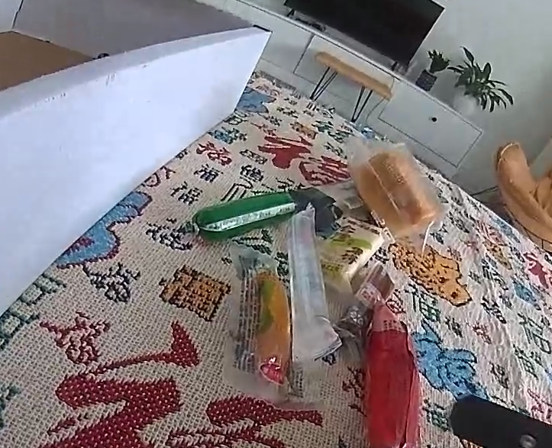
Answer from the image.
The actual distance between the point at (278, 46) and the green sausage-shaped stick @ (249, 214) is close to 2779mm.
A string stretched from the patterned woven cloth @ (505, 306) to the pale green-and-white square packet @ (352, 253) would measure 229mm.
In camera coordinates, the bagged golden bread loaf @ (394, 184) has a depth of 410mm.
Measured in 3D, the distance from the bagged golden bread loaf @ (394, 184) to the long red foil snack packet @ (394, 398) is 234mm.
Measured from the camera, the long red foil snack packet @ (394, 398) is 216mm away.
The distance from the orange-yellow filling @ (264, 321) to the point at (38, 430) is 124mm.
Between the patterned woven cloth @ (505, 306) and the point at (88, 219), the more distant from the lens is the patterned woven cloth @ (505, 306).
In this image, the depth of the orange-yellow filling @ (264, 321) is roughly 236mm.
